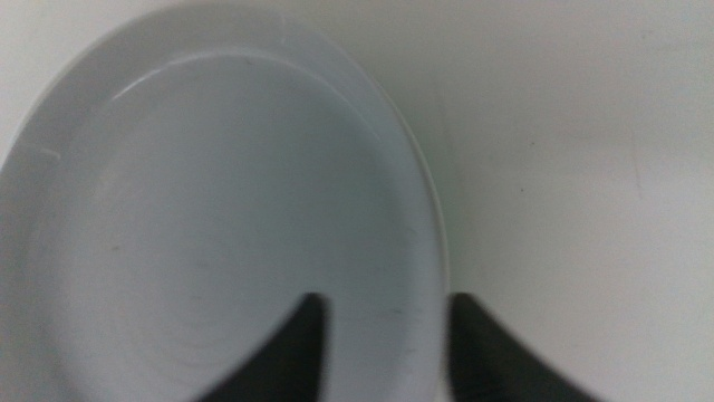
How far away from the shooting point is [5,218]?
0.741 feet

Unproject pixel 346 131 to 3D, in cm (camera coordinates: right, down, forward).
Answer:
(-0.4, -2.5, 18.5)

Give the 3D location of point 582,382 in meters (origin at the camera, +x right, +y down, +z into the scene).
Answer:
(0.076, 0.061, 0.171)

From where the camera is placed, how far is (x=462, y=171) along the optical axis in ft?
0.59

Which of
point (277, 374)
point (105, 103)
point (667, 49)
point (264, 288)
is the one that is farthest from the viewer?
point (105, 103)

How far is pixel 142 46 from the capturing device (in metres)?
0.21

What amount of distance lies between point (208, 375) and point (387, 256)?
8.6cm

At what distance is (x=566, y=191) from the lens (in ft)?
0.56

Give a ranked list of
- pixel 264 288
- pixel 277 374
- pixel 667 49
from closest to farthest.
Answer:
pixel 277 374 → pixel 667 49 → pixel 264 288

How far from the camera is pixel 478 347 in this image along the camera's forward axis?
0.299ft

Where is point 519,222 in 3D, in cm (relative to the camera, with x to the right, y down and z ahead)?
(5.6, 0.8, 17.5)

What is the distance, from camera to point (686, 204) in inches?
6.32

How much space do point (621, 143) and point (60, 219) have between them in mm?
222

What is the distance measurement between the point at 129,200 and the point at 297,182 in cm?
7.3

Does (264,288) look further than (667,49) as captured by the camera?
Yes

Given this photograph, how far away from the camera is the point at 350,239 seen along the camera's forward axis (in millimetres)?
186

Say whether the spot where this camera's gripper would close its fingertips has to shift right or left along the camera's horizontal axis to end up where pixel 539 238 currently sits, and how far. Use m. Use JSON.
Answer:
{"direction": "right", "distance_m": 0.055}

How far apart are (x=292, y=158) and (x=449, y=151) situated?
5.8 centimetres

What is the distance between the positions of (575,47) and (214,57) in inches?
5.15

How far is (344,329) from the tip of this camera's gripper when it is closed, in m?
0.07

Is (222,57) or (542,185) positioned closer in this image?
(542,185)

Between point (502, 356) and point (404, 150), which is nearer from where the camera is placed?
point (502, 356)

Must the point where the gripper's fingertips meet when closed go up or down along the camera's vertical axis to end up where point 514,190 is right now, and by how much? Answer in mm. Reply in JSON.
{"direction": "up", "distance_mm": 35}

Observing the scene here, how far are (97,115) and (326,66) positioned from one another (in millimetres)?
103

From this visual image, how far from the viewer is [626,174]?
16.5cm

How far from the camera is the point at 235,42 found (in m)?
0.20

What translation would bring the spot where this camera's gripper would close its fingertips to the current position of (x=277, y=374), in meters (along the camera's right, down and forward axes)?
(-0.019, -0.004, -0.038)
